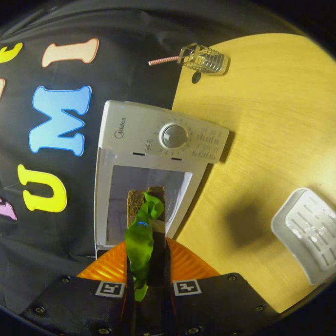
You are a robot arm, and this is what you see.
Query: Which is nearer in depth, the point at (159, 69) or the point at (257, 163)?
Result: point at (257, 163)
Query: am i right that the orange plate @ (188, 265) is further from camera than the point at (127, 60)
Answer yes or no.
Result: No
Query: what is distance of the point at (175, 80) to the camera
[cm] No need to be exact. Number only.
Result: 63
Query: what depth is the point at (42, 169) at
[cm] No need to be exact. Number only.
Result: 62
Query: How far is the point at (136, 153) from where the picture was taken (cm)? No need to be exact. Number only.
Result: 27
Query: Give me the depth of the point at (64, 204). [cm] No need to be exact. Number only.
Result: 73
